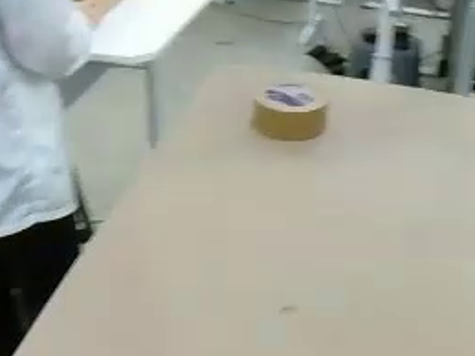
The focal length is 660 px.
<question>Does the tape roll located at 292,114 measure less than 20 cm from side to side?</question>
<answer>Yes.</answer>
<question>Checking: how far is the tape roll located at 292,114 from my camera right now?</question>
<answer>36.3 in.</answer>
